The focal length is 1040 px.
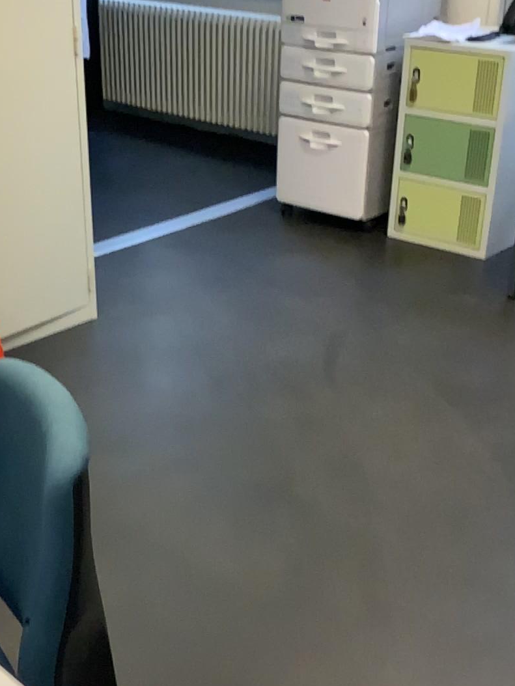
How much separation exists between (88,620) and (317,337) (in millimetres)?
2417

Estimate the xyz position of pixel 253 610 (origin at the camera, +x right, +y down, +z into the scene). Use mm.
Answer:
(-7, 589, 2263)

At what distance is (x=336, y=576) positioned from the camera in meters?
2.38

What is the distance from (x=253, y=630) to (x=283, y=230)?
268 cm

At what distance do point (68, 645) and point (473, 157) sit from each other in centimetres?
351

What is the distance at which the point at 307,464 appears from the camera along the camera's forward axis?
2835 mm

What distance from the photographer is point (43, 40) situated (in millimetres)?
3330

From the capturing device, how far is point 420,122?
14.5ft

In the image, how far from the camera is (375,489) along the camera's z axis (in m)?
2.73

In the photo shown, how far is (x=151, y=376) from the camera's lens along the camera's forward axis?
331 cm

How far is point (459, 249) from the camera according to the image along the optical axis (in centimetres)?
447

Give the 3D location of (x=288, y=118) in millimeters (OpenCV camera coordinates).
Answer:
(128, -967, 4625)

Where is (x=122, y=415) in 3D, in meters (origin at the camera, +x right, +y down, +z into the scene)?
(-0.40, 0.21, 3.06)

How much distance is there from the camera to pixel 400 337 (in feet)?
11.9

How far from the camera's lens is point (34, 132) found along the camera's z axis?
3379 mm
